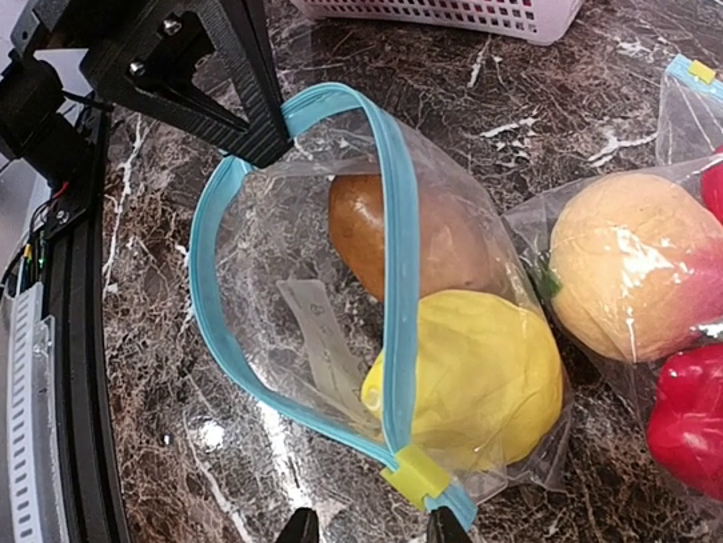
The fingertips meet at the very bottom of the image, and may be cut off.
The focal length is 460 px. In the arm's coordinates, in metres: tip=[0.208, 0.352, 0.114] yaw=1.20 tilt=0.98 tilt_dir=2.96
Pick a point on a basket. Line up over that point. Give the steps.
Basket: at (534, 8)
Going straight down, the gripper lands at: (436, 526)
Error right in the picture ≈ 0.103 m
Error up in the picture ≈ 0.307 m
Picture right, in the arm's axes = (cos(yaw), sin(yaw)) = (cos(1.20), sin(1.20)) = (0.362, 0.932)
Picture up, in the arm's axes = (-sin(yaw), cos(yaw)) = (-0.932, 0.362)
Move = error right * picture right + error up * picture up = 0.103 * (0.362, 0.932) + 0.307 * (-0.932, 0.362) = (-0.249, 0.207) m
Target = tip + move = (0.208, 0.352) + (-0.249, 0.207) = (-0.041, 0.559) m
Length of the move = sqrt((-0.249)^2 + 0.207^2) = 0.324 m
Lined up before the move (within 0.02 m)? 0.324 >= 0.02, so no
